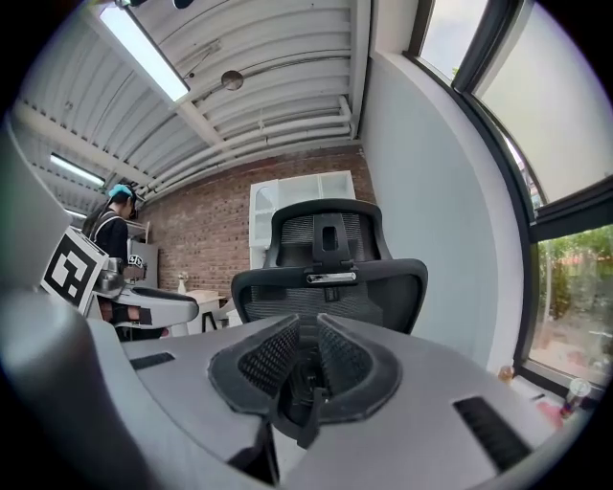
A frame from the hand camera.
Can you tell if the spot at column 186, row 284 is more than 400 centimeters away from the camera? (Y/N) N
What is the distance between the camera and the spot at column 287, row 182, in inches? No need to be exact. About 55 inches.
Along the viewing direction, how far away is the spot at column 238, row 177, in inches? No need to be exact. Close to 73 inches.
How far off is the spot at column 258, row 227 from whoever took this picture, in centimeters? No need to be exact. Estimated at 134 centimeters.
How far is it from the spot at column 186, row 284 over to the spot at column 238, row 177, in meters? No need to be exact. Straight line: 1.74 meters.
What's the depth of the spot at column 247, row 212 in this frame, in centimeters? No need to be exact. The camera is 174 centimeters from the spot at column 247, row 212.
